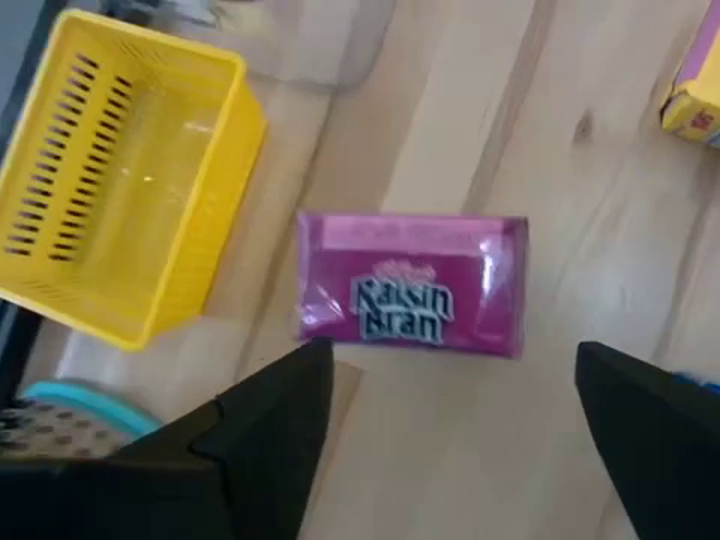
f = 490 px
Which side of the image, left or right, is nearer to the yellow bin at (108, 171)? Left
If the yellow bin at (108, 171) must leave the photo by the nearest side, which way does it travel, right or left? Left
